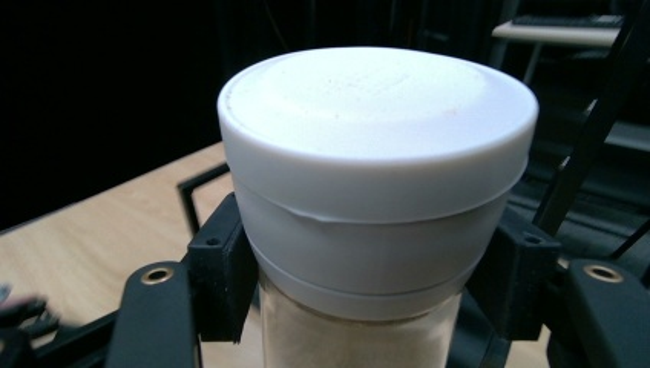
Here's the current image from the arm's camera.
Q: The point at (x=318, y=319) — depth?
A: 0.071 meters
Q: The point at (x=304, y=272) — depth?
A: 0.064 meters
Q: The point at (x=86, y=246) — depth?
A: 0.365 meters
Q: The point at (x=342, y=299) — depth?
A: 0.065 meters
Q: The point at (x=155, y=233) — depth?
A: 0.382 meters
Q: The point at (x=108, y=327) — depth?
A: 0.064 meters
